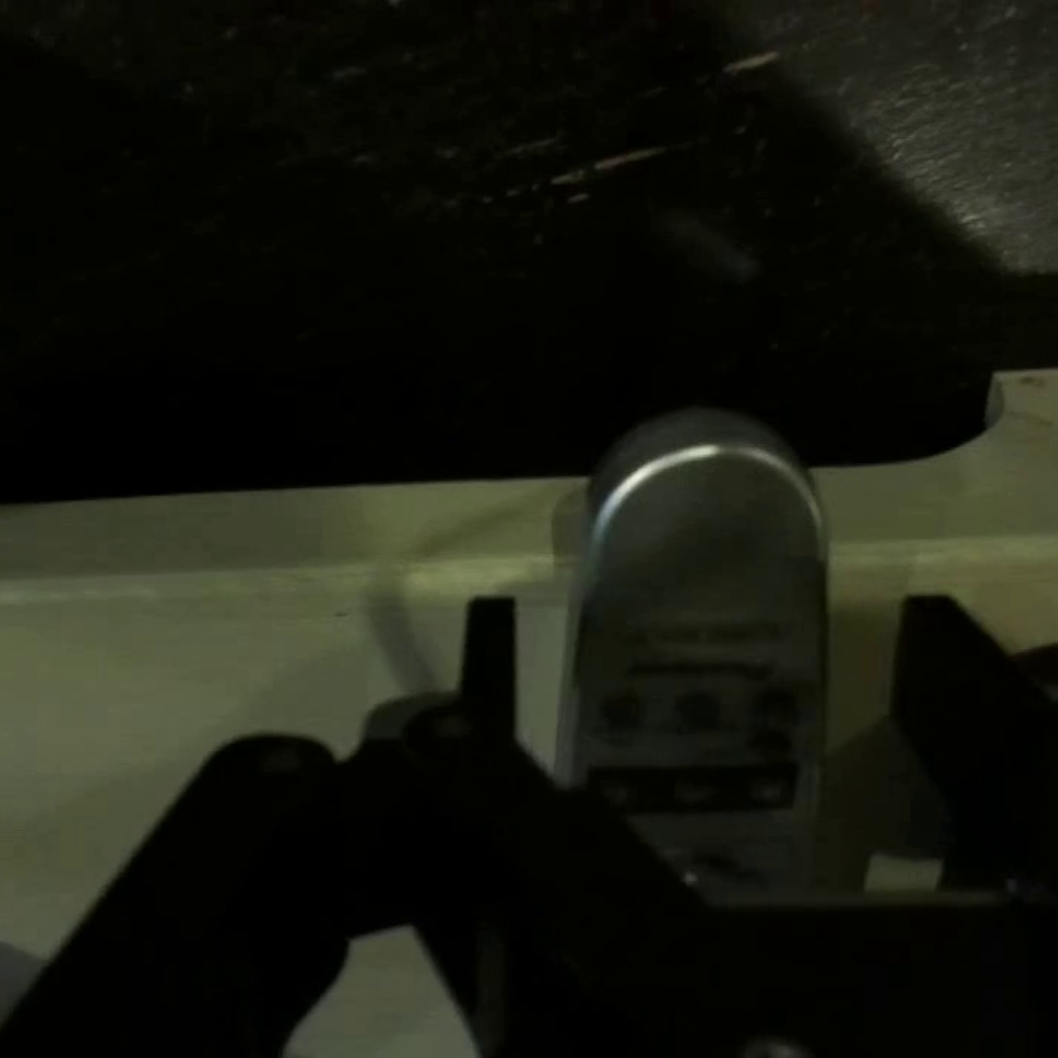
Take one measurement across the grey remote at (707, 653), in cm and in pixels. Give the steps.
Physical span ~ 4.1 cm
Endpoints: (572, 643), (825, 662)
Span in pixels = sqrt((825 - 572)**2 + (662 - 643)**2) = 254 px
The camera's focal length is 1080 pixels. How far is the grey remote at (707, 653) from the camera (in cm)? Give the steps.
Depth = focal length * physical span / span in pixels = 1080 * 4.1 / 254 = 17.4 cm
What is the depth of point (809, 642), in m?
0.175
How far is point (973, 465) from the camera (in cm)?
21.7
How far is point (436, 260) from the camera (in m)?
0.250
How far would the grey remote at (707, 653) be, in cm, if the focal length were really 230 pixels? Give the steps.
Depth = focal length * physical span / span in pixels = 230 * 4.1 / 254 = 3.7 cm
